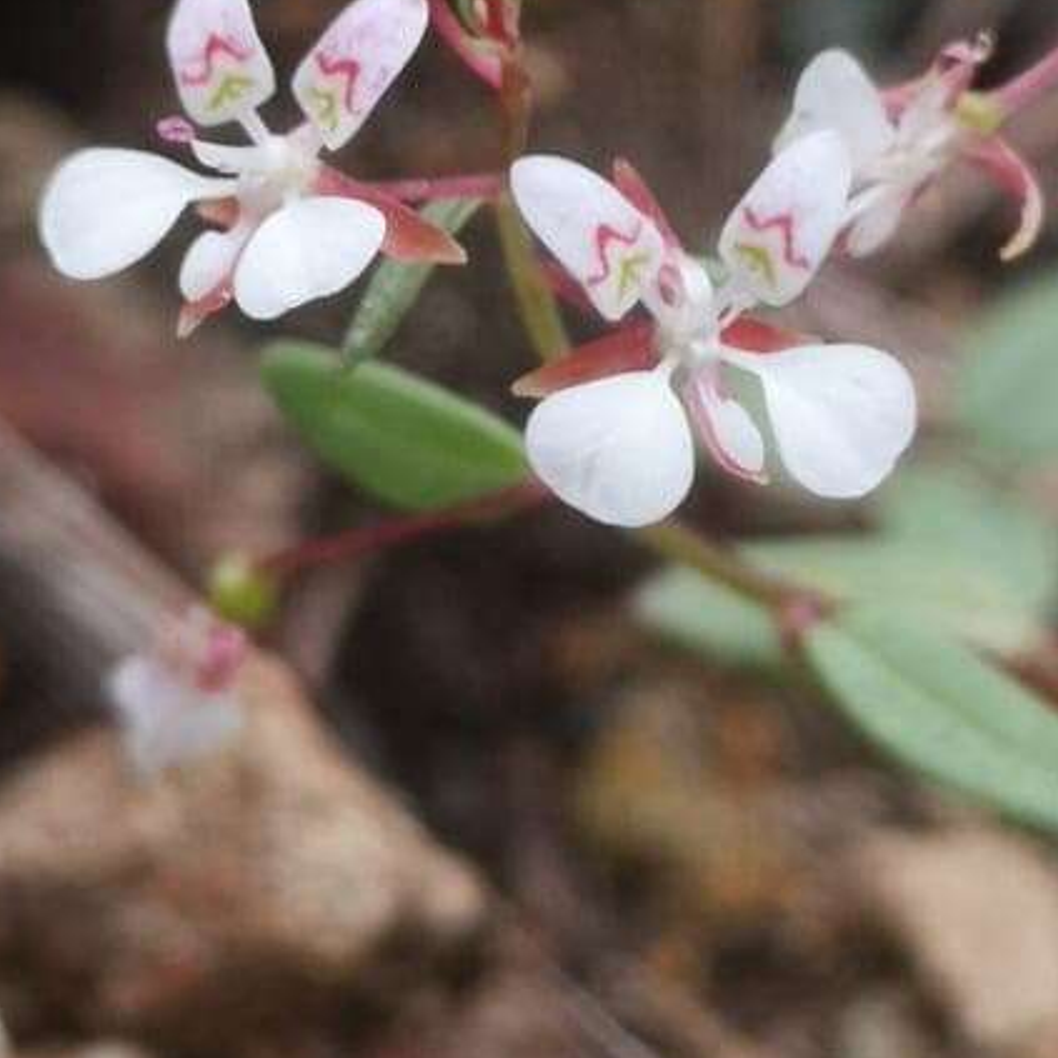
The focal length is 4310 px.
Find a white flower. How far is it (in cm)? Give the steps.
Location: (701, 346)
Opposite edges: (508, 188), (891, 466)
Size in the image = √((891 − 508)² + (466 − 188)²) = 473 px
Actual size ≈ 1.3 cm
Depth = focal length × actual size ÷ size in the image = 4310 × 1.3 ÷ 473 = 11.8 cm
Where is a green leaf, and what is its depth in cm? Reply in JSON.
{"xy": [891, 569], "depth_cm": 14.3}
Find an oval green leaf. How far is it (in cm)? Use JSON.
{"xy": [976, 729], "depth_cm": 13.5}
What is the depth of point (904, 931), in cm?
17.6
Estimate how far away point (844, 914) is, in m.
0.177
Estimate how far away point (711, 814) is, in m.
0.178
